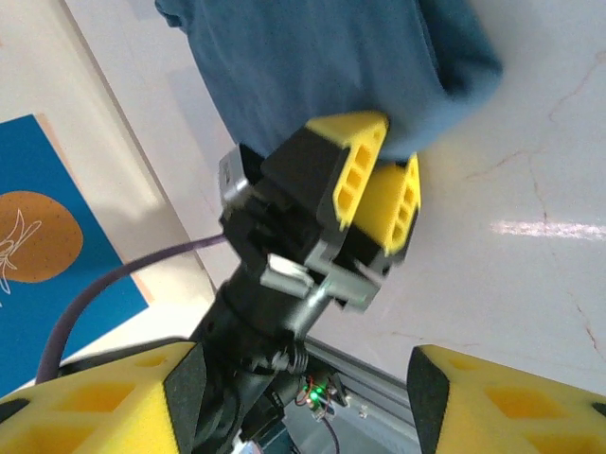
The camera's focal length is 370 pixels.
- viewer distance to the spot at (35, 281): 652 mm
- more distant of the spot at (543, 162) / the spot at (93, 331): the spot at (93, 331)
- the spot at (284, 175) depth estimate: 190 mm
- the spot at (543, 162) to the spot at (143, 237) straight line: 726 mm
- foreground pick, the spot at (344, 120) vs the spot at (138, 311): the spot at (344, 120)
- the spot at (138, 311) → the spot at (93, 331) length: 86 mm
